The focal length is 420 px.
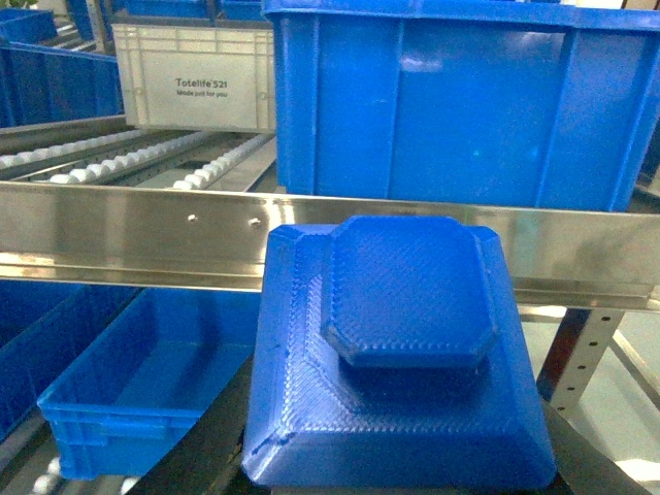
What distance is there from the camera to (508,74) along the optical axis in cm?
32.9

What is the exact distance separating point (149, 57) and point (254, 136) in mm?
285

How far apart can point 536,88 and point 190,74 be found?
0.848m

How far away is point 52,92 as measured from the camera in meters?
0.940

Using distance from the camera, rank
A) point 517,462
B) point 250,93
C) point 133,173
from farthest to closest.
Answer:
point 250,93
point 133,173
point 517,462

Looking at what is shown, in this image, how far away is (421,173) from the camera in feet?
1.206

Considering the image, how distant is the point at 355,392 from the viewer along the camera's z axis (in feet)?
0.199

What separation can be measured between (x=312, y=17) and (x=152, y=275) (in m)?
0.273

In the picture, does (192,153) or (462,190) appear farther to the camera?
(192,153)

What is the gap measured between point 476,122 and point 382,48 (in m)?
0.098

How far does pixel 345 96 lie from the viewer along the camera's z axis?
33.9 centimetres

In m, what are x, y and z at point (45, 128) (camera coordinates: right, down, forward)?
(-0.551, -0.244, 0.779)

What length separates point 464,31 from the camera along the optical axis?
31.7 centimetres

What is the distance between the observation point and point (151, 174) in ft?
2.353

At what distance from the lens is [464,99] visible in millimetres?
338

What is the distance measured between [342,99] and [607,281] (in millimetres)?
297

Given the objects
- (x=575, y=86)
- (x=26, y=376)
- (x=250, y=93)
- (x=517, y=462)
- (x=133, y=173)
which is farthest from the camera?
(x=250, y=93)

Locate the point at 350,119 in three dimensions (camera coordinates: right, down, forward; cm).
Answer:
(0.9, -11.6, 34.6)

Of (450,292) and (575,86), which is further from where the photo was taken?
(575,86)

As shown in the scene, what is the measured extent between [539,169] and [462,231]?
34.0 centimetres

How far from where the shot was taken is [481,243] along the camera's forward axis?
0.069 meters

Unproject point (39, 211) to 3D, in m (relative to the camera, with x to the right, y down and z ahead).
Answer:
(-0.272, -0.042, 0.377)

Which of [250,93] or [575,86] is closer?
[575,86]
